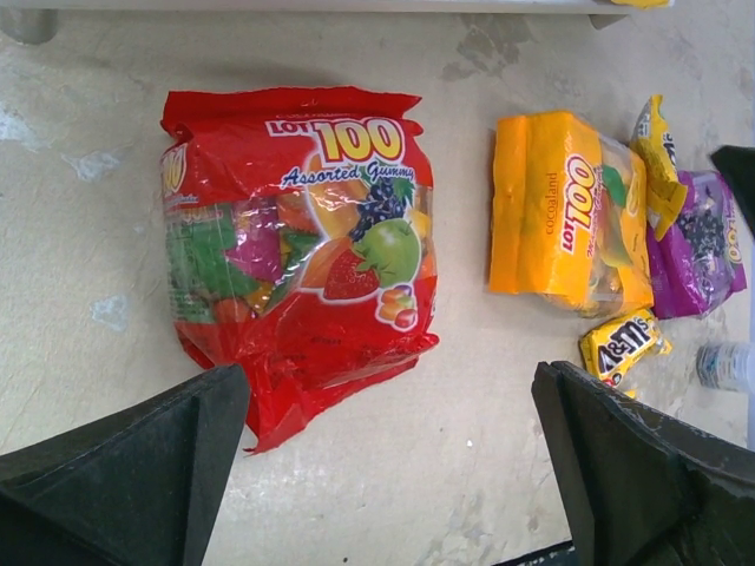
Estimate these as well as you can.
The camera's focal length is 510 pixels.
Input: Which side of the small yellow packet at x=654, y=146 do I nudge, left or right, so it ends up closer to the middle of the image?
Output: right
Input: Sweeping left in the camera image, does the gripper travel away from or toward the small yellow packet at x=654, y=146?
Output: away from
